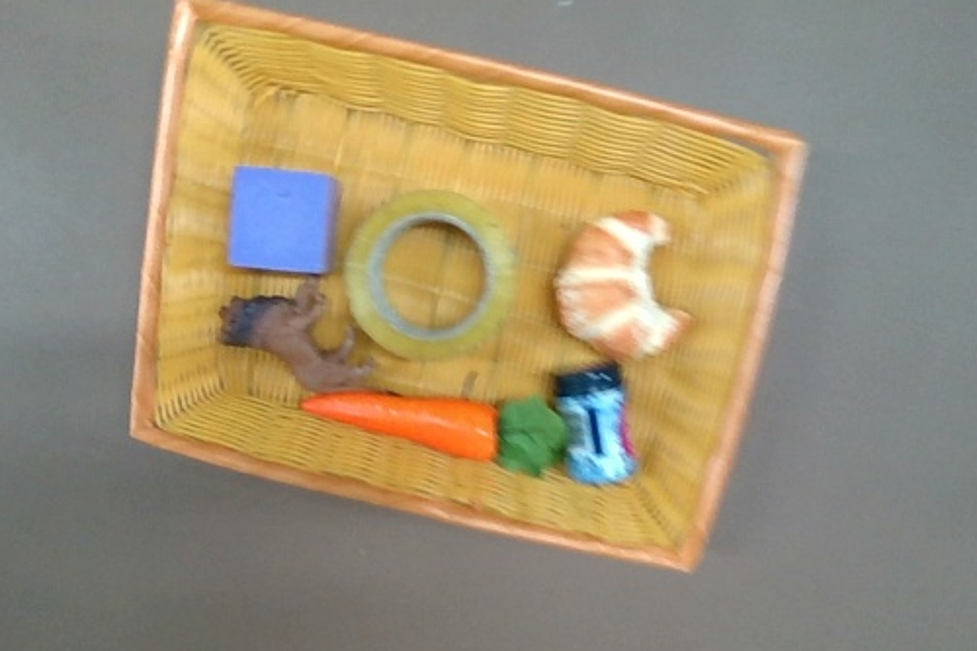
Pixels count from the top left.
width across the tape at (423, 208): 0.113 m
the purple block at (284, 214) breadth: 0.065 m
the purple block at (284, 214) camera range: 0.476 m
the yellow wicker tray at (393, 116)_width: 0.398 m
the carrot at (454, 425) → the brown animal toy at (276, 325) length: 0.142 m
